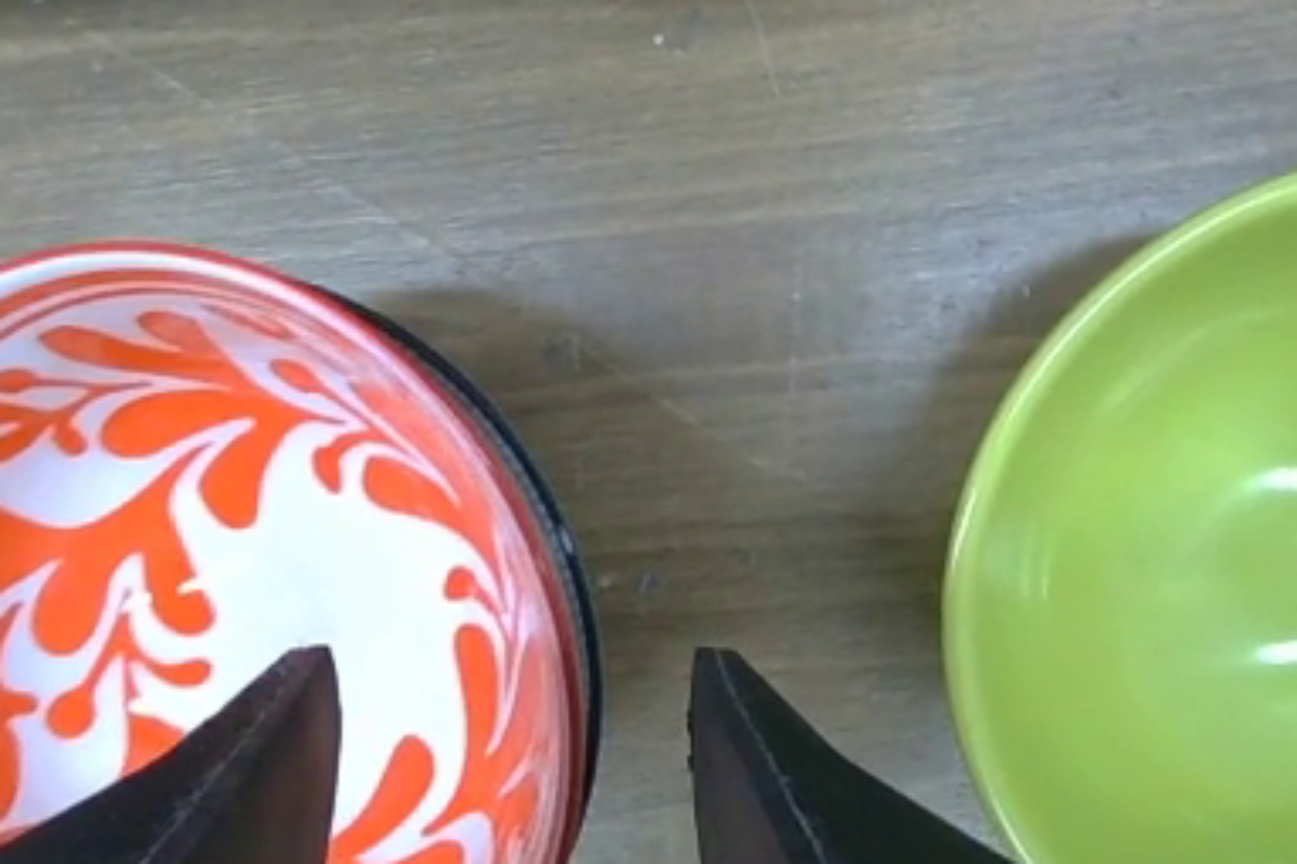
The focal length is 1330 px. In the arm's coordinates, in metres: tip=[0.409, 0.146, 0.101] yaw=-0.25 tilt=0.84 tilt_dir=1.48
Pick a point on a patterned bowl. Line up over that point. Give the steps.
Patterned bowl: pixel (123, 476)
Going straight down, the gripper lands at: (528, 669)
Gap right in the picture ≈ -0.070 m
Gap up in the picture ≈ 0.023 m
Picture right, in the arm's axes = (cos(yaw), sin(yaw)) = (cos(-0.25), sin(-0.25)) = (0.969, -0.247)
Picture up, in the arm's axes = (-sin(yaw), cos(yaw)) = (0.247, 0.969)
Move = gap right × picture right + gap up × picture up = -0.070 × (0.969, -0.247) + 0.023 × (0.247, 0.969) = (-0.062, 0.040) m
Goal = tip + move = (0.409, 0.146) + (-0.062, 0.040) = (0.347, 0.186) m
Length of the move = √((-0.062)² + 0.040²) = 0.074 m
Lined up to begin with (within 0.02 m)? 0.074 ≥ 0.02, so no
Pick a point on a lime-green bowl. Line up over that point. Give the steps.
Lime-green bowl: pixel (1295, 553)
Going straight down, the gripper lands at: (528, 669)
Gap right in the picture ≈ 0.103 m
Gap up in the picture ≈ 0.010 m
Picture right, in the arm's axes = (cos(yaw), sin(yaw)) = (cos(-0.25), sin(-0.25)) = (0.969, -0.247)
Picture up, in the arm's axes = (-sin(yaw), cos(yaw)) = (0.247, 0.969)
Move = gap right × picture right + gap up × picture up = 0.103 × (0.969, -0.247) + 0.010 × (0.247, 0.969) = (0.102, -0.016) m
Goal = tip + move = (0.409, 0.146) + (0.102, -0.016) = (0.511, 0.130) m
Length of the move = √(0.102² + (-0.016)²) = 0.103 m
Lined up to begin with (within 0.02 m)? 0.103 ≥ 0.02, so no
